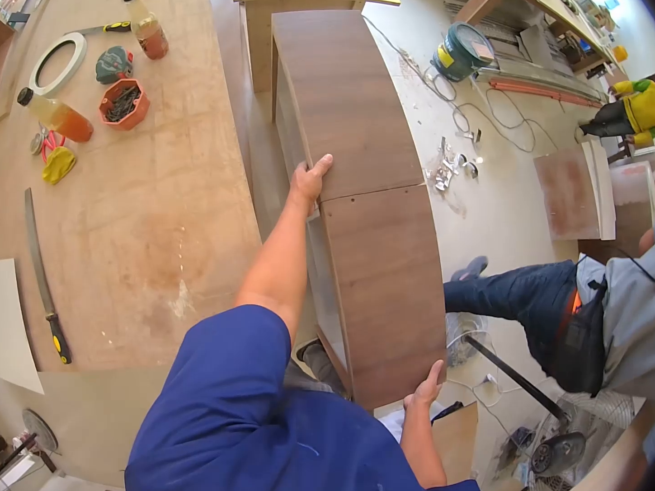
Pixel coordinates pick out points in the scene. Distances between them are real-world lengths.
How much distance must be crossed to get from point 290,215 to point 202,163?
0.181 m

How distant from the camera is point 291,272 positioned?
38.0 centimetres

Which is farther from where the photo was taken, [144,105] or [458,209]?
[458,209]

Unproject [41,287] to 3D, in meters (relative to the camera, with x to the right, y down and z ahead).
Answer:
(-0.603, 0.097, 0.350)

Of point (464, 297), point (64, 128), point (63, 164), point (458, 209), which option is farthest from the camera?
point (458, 209)

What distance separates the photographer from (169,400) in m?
0.177

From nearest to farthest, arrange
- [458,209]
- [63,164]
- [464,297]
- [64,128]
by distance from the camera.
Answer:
[64,128] → [63,164] → [464,297] → [458,209]

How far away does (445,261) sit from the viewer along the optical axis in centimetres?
135.3

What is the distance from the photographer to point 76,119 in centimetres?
31.8

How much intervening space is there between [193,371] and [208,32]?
63.7cm

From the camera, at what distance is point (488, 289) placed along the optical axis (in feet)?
2.730

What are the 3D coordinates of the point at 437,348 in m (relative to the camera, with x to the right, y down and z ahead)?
(0.268, 0.242, 0.595)

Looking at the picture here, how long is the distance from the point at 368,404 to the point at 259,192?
1.019 meters

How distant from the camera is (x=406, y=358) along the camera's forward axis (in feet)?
1.831

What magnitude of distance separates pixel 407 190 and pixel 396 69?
122.3 centimetres

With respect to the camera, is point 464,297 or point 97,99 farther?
point 464,297

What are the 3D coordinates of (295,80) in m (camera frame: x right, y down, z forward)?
(-0.057, -0.348, 0.511)

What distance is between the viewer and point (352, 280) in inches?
21.90

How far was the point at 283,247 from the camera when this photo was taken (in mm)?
392

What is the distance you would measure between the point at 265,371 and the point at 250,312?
0.278ft

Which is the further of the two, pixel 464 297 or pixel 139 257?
pixel 464 297

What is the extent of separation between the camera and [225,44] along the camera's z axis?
113.5 cm

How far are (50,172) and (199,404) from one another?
0.587 metres
